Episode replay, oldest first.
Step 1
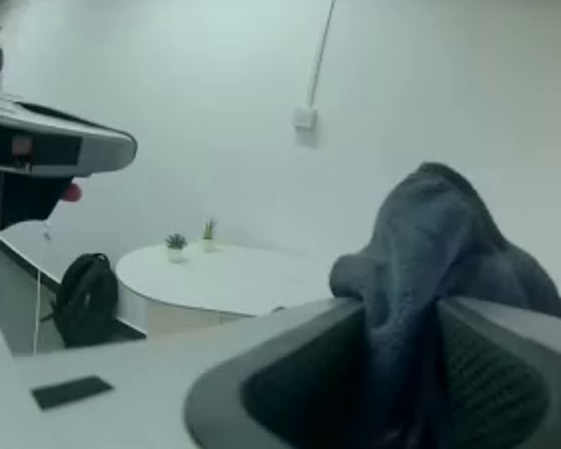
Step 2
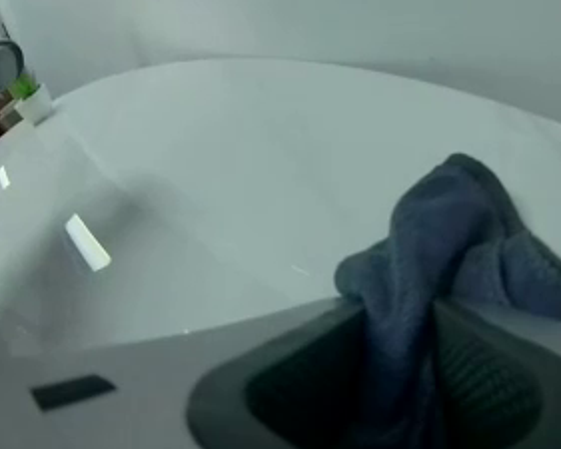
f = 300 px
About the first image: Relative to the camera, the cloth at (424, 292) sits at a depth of 0.098 meters.
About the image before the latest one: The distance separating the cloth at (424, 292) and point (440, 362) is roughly 0.026 meters.
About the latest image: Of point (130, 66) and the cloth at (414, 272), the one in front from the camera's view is the cloth at (414, 272).
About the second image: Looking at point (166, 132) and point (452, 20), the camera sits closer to point (452, 20).
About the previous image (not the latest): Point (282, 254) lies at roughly 1.338 meters from the camera.
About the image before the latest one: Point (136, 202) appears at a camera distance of 1.671 meters.
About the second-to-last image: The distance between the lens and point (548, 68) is 0.782 meters.
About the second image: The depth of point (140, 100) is 0.376 meters.
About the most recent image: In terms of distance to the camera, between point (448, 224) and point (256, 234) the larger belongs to point (256, 234).
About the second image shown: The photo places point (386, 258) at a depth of 0.112 meters.
